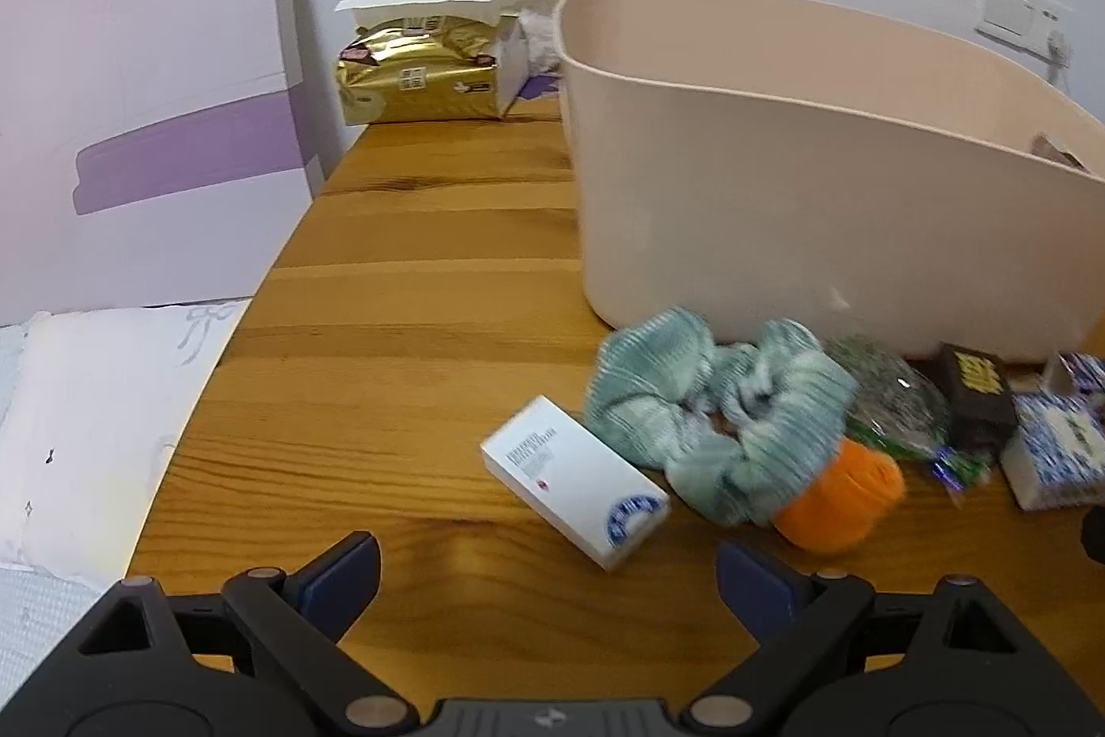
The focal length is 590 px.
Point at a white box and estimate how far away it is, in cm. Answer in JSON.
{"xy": [573, 481], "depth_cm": 18.8}
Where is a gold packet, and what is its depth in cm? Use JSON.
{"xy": [424, 64], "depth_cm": 38.5}
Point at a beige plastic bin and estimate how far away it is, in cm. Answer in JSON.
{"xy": [818, 164], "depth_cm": 15.4}
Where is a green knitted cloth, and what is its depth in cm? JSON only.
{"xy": [660, 381], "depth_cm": 19.8}
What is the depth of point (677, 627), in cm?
16.8
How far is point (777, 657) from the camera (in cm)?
7.1
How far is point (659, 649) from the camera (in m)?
0.164
